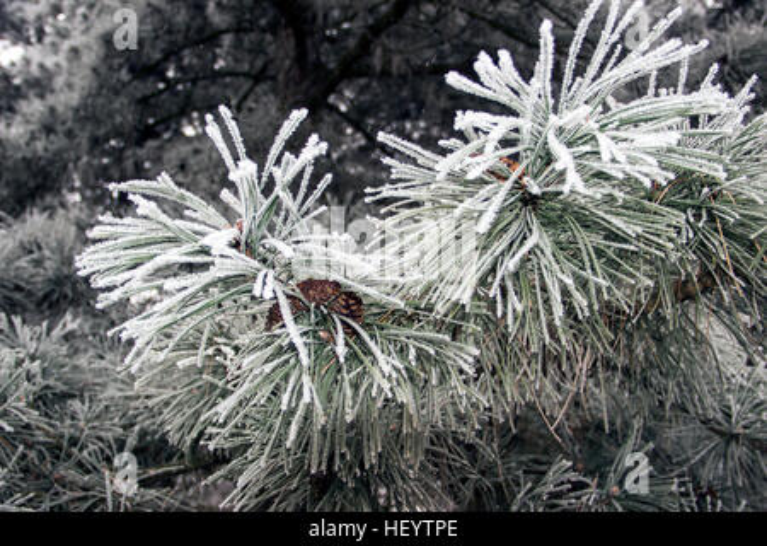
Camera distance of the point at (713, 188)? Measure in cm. 63.2 cm
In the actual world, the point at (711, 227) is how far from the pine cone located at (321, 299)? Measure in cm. 26.4 cm
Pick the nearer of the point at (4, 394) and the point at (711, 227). The point at (711, 227)
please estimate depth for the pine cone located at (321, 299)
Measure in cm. 61.8 cm
